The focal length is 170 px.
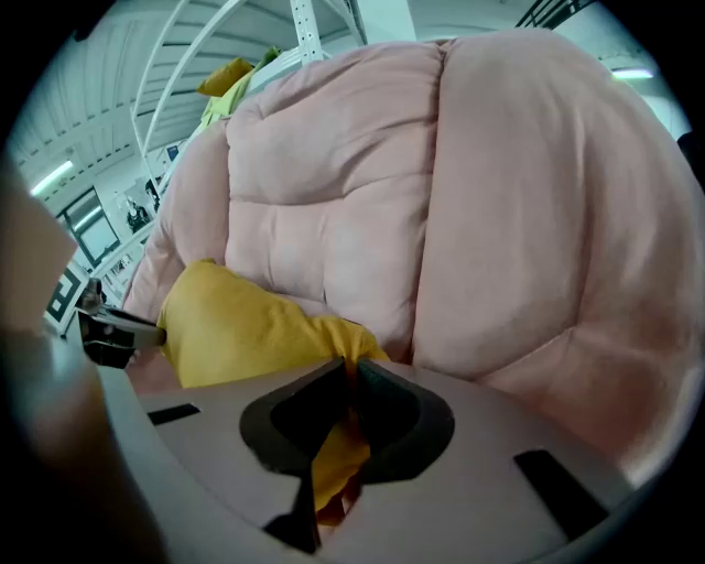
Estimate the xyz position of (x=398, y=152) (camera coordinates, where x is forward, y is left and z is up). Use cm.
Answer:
(13.6, -4.4, 12.2)

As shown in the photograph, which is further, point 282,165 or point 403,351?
point 282,165

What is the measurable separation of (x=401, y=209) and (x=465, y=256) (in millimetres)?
81

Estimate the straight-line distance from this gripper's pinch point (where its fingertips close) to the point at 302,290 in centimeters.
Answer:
14.1

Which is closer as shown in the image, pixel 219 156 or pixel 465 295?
pixel 465 295

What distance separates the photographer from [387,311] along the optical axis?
6.03 inches

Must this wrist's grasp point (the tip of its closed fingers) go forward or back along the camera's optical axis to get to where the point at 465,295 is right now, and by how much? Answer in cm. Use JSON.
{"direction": "back", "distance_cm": 2.2}

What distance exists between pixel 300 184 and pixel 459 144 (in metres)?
0.180

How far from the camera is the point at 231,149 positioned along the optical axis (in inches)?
8.32

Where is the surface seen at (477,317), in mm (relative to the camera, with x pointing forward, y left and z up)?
(75, -66, -21)

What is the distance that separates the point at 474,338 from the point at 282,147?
271 millimetres

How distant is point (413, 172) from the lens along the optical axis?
137mm

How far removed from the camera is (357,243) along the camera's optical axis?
0.168m

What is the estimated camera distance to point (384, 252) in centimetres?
15.3

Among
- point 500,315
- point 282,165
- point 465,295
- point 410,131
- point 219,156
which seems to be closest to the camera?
point 500,315

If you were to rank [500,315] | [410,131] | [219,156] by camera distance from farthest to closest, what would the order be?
[219,156] → [410,131] → [500,315]

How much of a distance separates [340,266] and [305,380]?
12.4cm

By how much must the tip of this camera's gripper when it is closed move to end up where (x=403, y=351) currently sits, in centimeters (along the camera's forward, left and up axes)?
(4.2, -5.6, -1.7)

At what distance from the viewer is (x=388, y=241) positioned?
5.95 inches

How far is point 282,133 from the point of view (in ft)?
0.534

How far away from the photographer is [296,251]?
0.214 m

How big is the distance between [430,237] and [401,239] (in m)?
0.028

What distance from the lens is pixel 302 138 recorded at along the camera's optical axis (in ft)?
0.515

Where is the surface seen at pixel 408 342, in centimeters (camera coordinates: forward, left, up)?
(14.7, -5.2, -5.9)

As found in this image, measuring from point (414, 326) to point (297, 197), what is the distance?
21.2 cm

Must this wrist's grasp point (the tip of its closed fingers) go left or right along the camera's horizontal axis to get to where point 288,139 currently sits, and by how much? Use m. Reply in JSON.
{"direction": "left", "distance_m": 0.073}

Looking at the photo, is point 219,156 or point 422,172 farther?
point 219,156
